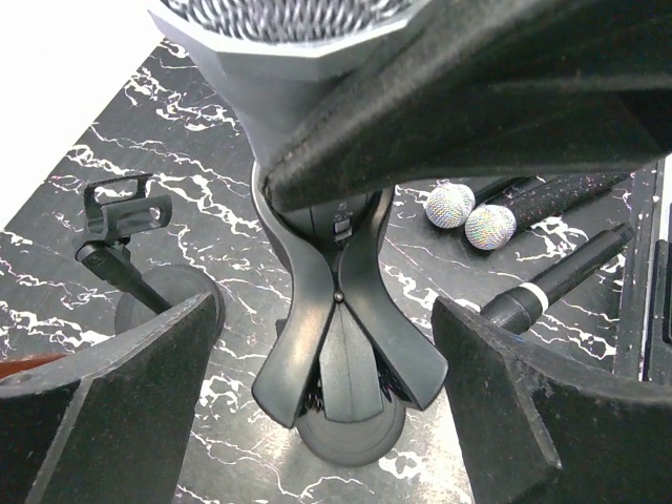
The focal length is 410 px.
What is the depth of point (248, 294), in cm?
45.8
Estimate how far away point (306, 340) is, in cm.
11.4
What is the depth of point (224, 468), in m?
0.385
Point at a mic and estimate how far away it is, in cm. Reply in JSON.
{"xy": [490, 226], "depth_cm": 44.7}
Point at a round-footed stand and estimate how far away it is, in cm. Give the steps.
Location: (347, 445)
Edges: (305, 444), (403, 425)
Size in the image = √((403 - 305)² + (444 - 425)²) = 100 px
True size ≈ 9.7 cm
Depth = focal length × true size / size in the image = 410 × 9.7 / 100 = 39.8 cm
